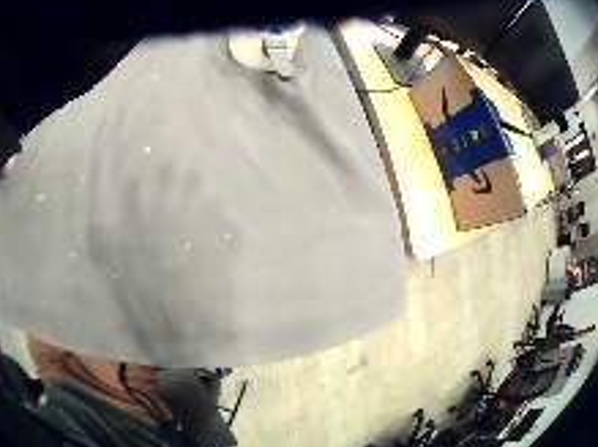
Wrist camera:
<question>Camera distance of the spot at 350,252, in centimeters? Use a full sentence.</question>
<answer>Relative to the camera, the spot at 350,252 sits at a depth of 28.7cm.</answer>
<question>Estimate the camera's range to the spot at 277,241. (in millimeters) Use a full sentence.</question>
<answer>Measured from the camera, the spot at 277,241 is 256mm away.</answer>
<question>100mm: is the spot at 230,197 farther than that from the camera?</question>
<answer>yes</answer>
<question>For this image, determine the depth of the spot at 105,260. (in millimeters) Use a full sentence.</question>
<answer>The depth of the spot at 105,260 is 184mm.</answer>
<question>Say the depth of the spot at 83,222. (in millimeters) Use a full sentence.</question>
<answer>Looking through the camera, the spot at 83,222 is about 177mm away.</answer>
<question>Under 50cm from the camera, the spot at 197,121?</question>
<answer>yes</answer>
